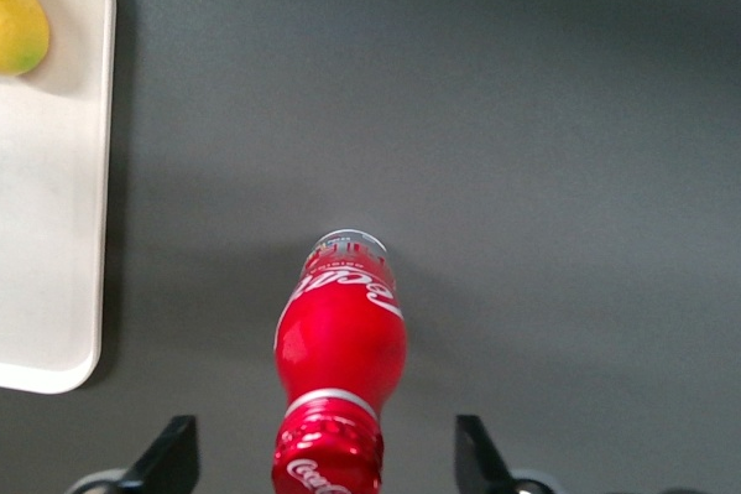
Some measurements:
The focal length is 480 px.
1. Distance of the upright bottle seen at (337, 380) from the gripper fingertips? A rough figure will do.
0.03 m
